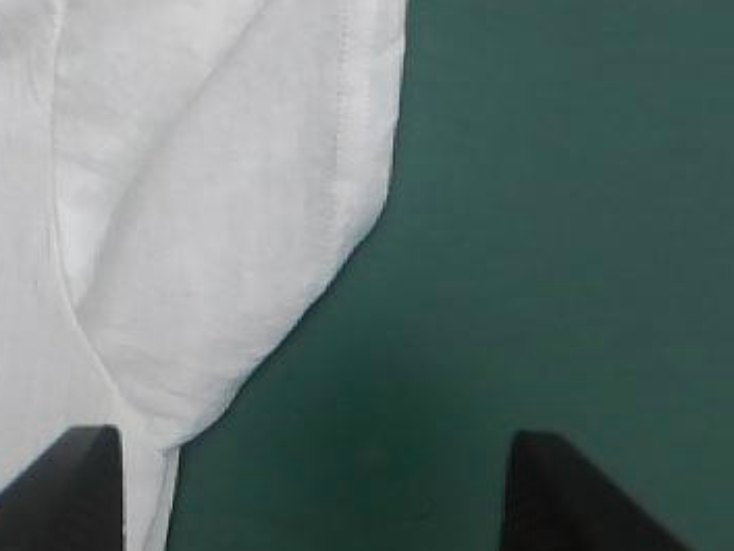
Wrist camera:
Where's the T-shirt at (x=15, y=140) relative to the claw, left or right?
Left.
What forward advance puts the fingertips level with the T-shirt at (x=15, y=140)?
197 mm.
